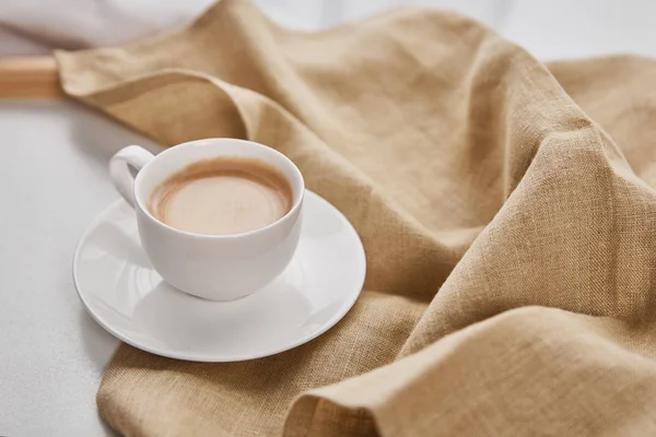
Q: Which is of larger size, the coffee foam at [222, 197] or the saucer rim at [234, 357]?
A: saucer rim
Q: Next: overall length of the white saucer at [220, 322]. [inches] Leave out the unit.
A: 5.5
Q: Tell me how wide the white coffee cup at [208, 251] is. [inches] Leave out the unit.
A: 3.2
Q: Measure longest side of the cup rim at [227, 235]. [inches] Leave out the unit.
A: 3.3
